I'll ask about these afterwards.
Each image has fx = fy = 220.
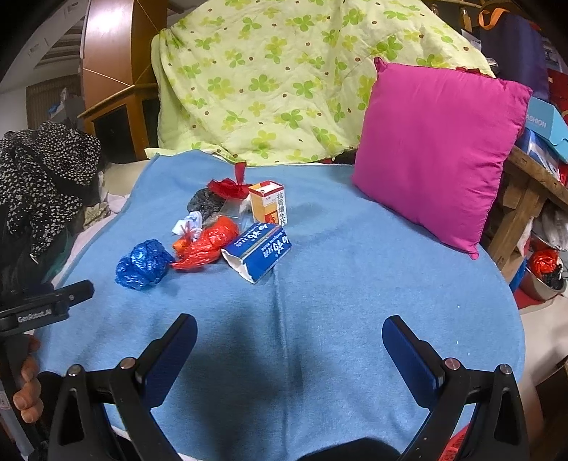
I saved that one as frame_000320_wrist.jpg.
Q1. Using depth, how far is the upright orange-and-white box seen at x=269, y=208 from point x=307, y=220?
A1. 87 millimeters

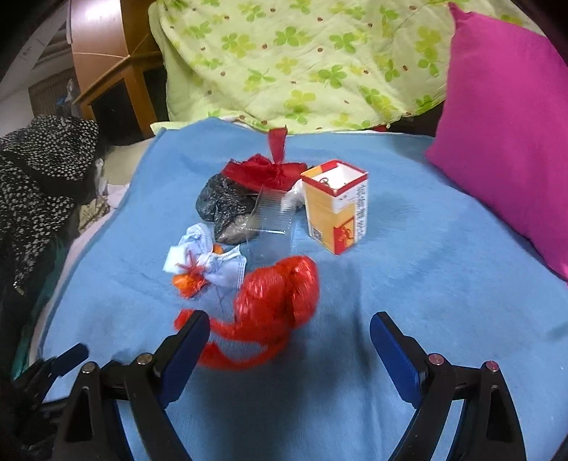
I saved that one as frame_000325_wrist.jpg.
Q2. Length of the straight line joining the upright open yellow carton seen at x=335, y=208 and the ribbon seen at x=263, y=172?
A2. 142 millimeters

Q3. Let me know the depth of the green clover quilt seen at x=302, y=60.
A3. 624 millimeters

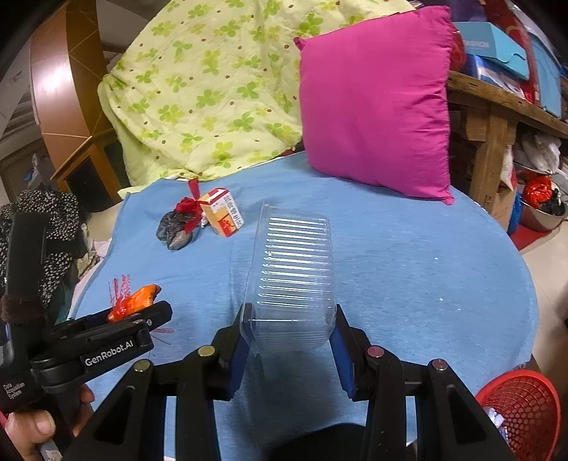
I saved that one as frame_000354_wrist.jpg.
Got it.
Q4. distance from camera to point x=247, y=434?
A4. 141 millimeters

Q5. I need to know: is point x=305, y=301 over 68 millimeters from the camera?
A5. yep

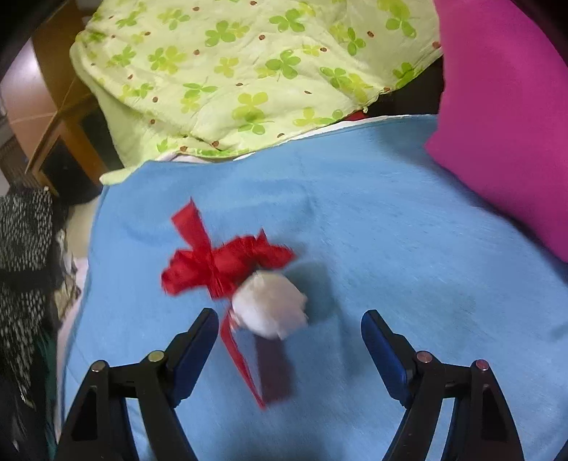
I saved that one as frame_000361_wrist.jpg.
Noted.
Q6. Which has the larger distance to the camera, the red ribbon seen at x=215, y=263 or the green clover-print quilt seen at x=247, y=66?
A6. the green clover-print quilt

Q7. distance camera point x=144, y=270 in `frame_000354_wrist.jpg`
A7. 418 millimeters

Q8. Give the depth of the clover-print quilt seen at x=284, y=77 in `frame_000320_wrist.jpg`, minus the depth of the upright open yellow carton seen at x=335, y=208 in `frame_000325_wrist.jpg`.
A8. 660 millimeters

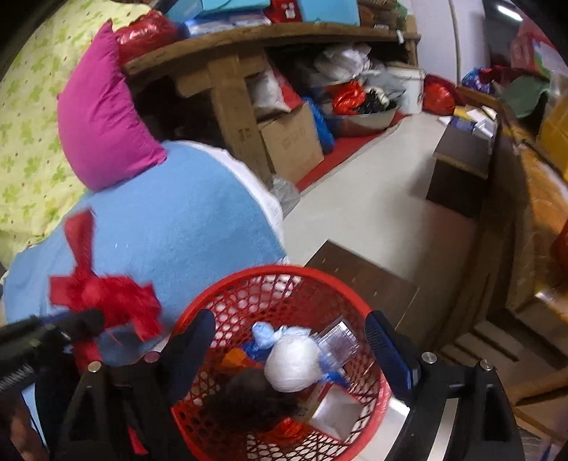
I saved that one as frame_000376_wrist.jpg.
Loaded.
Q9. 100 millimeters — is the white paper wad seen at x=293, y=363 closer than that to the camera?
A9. nope

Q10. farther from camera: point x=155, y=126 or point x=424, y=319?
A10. point x=155, y=126

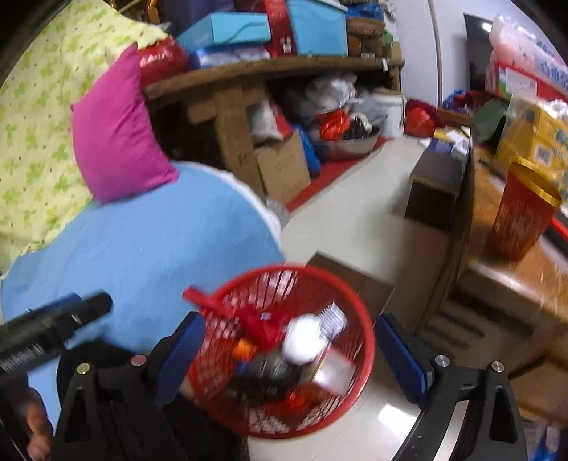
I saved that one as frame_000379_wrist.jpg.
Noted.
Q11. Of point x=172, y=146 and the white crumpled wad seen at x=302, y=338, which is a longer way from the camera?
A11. point x=172, y=146

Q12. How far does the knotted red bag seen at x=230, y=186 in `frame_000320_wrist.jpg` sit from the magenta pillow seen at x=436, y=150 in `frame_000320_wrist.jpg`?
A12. 424 millimeters

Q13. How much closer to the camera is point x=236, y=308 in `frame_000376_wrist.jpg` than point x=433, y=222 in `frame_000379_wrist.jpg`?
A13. 476 millimeters

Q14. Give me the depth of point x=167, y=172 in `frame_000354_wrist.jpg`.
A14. 960 millimeters

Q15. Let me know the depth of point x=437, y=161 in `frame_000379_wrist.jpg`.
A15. 756 millimeters

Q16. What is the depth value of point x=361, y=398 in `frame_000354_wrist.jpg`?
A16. 58 millimeters

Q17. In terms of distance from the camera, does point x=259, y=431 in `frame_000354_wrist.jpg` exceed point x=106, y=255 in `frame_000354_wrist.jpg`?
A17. nope

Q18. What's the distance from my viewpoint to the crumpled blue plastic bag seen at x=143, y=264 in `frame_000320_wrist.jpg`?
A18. 295 millimeters

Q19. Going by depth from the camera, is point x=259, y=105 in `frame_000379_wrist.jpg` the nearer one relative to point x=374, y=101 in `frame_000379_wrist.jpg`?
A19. yep

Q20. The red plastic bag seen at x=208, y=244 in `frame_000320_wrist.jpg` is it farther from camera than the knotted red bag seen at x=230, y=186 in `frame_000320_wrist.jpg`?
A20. nope

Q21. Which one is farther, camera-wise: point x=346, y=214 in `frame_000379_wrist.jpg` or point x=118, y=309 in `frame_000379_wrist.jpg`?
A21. point x=346, y=214 in `frame_000379_wrist.jpg`

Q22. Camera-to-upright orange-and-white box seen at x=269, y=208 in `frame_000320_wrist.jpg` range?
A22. 389 millimeters

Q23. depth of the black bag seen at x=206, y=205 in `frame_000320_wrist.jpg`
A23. 444 millimeters

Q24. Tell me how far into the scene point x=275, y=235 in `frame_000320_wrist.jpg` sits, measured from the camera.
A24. 333 millimeters

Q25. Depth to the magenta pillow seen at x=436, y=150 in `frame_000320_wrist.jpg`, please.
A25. 309 millimeters

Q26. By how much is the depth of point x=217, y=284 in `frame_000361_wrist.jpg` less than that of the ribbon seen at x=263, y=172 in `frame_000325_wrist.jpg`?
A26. 102 millimeters

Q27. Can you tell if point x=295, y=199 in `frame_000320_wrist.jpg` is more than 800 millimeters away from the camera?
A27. nope

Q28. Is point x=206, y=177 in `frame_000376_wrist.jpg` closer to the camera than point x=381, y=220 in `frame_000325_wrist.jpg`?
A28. nope

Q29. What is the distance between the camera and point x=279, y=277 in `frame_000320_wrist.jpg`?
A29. 315 millimeters

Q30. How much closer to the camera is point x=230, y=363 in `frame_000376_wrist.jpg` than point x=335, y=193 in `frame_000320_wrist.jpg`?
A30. 317 millimeters

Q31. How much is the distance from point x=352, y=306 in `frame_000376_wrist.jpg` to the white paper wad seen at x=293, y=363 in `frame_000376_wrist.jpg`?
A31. 80 millimeters

